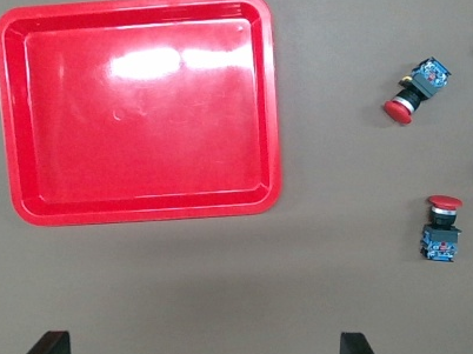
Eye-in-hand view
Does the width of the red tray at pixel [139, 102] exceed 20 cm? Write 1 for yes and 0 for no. 1
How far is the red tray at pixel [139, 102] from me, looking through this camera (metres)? ~0.569 m
